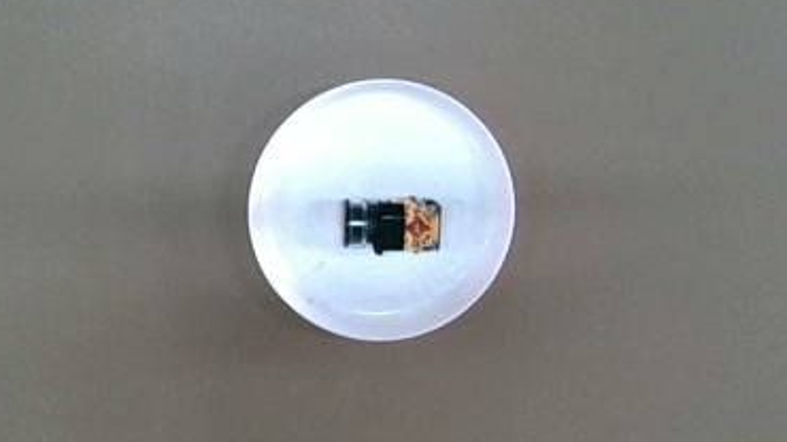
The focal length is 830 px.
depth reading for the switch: 56 cm
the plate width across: 19 cm
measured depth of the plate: 58 cm
